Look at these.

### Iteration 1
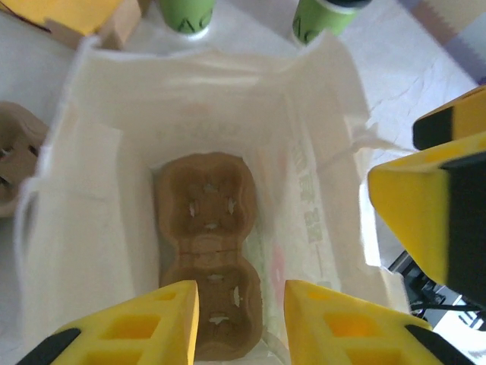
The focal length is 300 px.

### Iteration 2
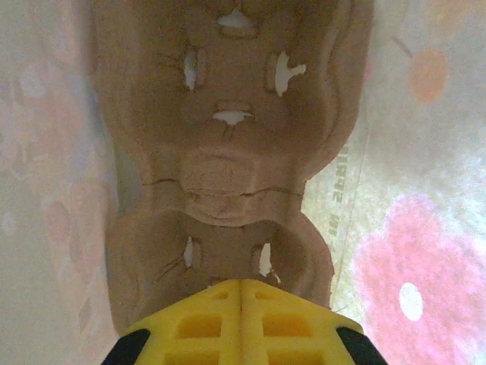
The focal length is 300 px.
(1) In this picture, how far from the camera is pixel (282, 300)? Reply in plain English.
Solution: Pixel (282, 300) has a depth from the camera of 7.5 centimetres.
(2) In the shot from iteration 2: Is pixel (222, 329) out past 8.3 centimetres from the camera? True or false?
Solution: false
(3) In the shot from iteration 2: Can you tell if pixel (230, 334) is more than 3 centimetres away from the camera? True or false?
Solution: true
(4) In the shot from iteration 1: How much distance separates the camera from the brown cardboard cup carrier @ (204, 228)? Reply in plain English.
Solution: The distance between the lens and the brown cardboard cup carrier @ (204, 228) is 34.8 centimetres.
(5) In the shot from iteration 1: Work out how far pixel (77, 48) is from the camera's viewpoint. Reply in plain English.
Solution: The distance from the camera to pixel (77, 48) is 38.2 centimetres.
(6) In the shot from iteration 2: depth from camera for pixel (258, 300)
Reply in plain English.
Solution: In camera coordinates, pixel (258, 300) has a depth of 7.5 centimetres.
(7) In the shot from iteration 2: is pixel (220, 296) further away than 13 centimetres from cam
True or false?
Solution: false
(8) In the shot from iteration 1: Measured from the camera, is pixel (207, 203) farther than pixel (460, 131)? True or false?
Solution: true
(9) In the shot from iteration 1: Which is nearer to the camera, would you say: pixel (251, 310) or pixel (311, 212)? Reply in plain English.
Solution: Pixel (251, 310) and pixel (311, 212) differ in depth, and the closer of them is pixel (311, 212).
